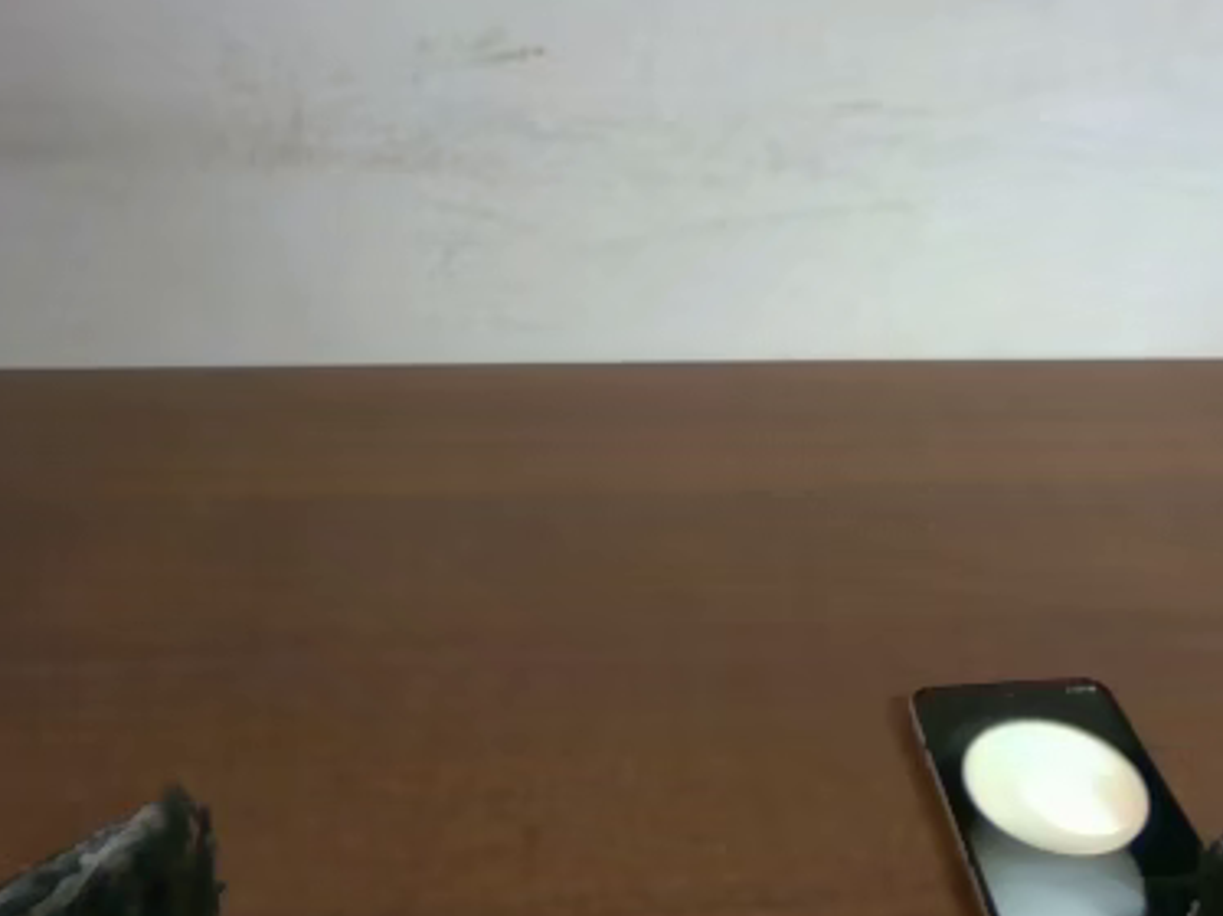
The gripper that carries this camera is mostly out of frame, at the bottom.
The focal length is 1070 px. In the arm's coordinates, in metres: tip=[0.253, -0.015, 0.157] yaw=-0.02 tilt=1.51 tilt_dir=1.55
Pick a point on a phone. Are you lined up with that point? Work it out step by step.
Phone: at (1054, 862)
Where the gripper would land if it went straight down: below the image
Offset right in the image ≈ 0.096 m
Offset up in the image ≈ 0.146 m
Image right, in the arm's axes = (cos(yaw), sin(yaw)) = (cos(-0.02), sin(-0.02)) = (1.000, -0.020)
Image up, in the arm's axes = (-sin(yaw), cos(yaw)) = (0.020, 1.000)
Move = offset right × image right + offset up × image up = 0.096 × (1.000, -0.020) + 0.146 × (0.020, 1.000) = (0.099, 0.144) m
Goal = tip + move = (0.253, -0.015) + (0.099, 0.144) = (0.352, 0.129) m
Length of the move = √(0.099² + 0.144²) = 0.175 m
Lined up (within 0.02 m)? 0.175 ≥ 0.02, so no
